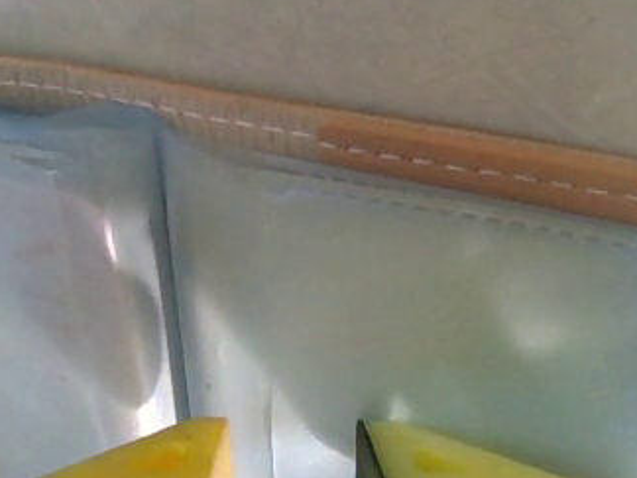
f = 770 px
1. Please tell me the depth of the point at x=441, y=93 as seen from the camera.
Its depth is about 2.7 inches.
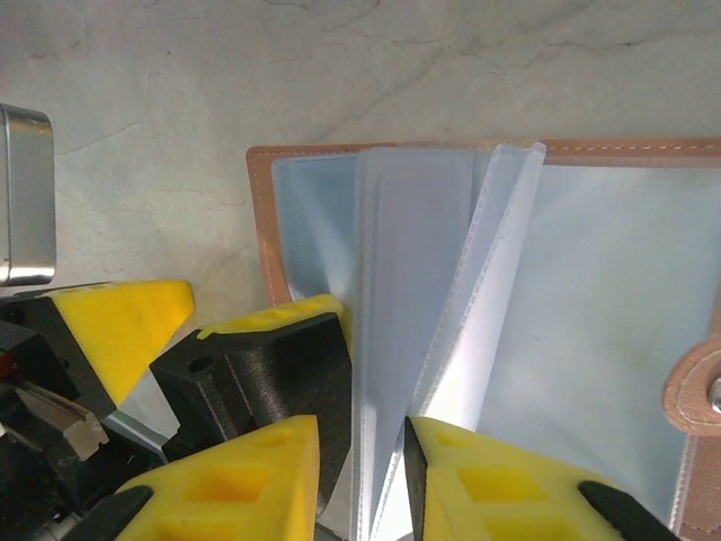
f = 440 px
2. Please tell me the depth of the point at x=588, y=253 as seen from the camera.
Its depth is about 4.6 inches.
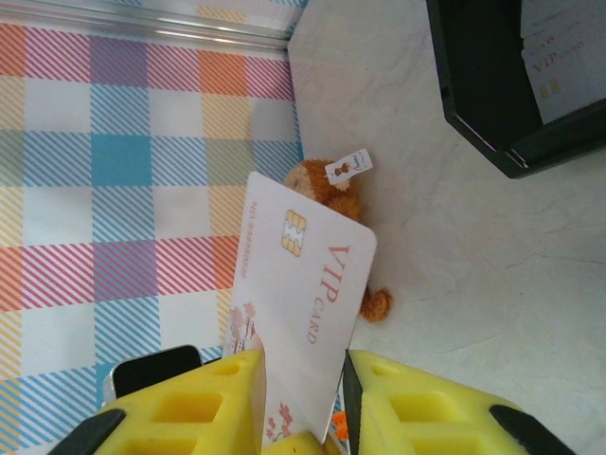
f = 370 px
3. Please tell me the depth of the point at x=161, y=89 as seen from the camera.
Its depth is about 25.0 inches.
